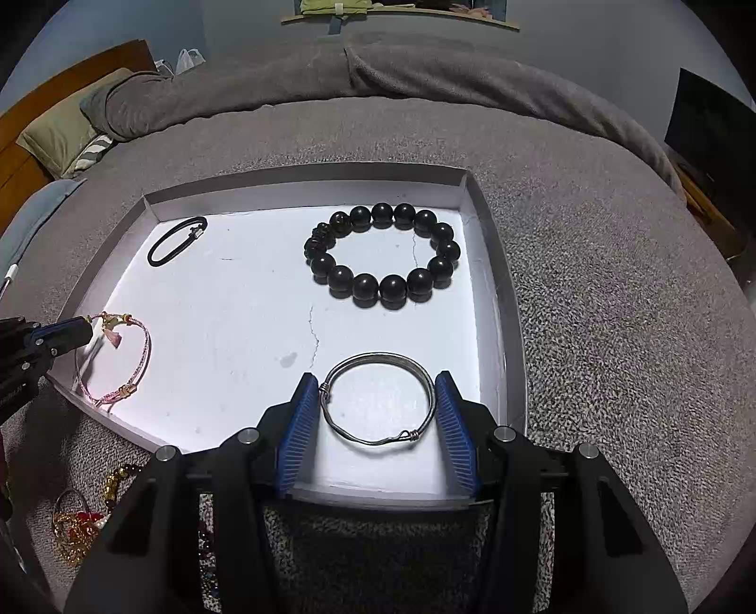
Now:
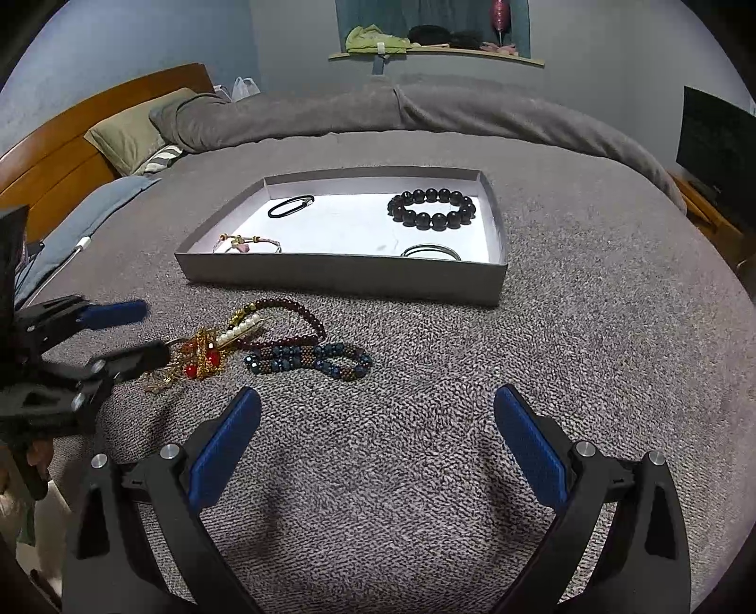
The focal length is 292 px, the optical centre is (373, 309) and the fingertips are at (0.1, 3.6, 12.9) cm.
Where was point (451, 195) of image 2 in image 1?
[416, 217]
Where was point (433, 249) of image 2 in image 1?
[383, 359]
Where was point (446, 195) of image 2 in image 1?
[407, 217]
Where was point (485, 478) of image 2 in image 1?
out of view
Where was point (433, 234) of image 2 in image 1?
[383, 321]
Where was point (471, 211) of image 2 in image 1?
[452, 259]
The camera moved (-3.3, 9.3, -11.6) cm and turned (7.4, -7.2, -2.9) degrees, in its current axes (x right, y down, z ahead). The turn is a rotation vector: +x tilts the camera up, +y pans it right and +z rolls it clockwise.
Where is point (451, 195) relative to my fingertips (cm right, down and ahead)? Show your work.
Same point in image 1: (416, 217)
Lens distortion: too large to triangulate
Estimated depth: about 30.0 cm
Right of the camera: about 8.7 cm
Down from the camera: about -12.7 cm
Offset = (right, down, depth) - fingertips = (8.7, -12.7, 30.0) - (0.1, 3.6, 12.9) = (8.6, -16.3, 17.1) cm
Between the fingers? no
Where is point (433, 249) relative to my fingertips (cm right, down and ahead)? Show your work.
Same point in image 1: (383, 359)
Lens distortion: small
Without the rotation = (383, 359) rotated by (-7.4, 7.2, 2.9) degrees = (417, 401)
Disparity in y = 401 - 249 = 152 px
Pixels from centre = 401 - 309 = 92 px
Depth = (focal length * move down - pixels from centre * move ahead) / disparity = (292 * 9.3 - 92 * (-11.6)) / 152 = (2715.6 - (-1067.2)) / 152 = 3782.8 / 152 = 24.9 cm
Right of the camera: about 5.2 cm
Down from the camera: about -5.3 cm
Offset = (right, down, depth) - fingertips = (5.2, -5.3, 24.9) - (0.1, 3.6, 12.9) = (5.1, -8.9, 12.0) cm
Between the fingers? no
